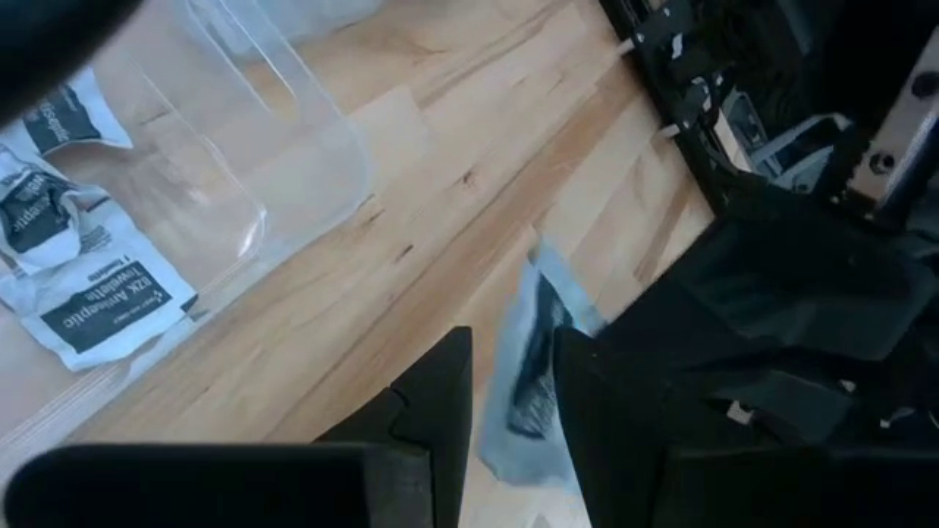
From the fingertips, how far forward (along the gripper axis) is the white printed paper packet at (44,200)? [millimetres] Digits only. 68
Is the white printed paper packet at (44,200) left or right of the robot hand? left
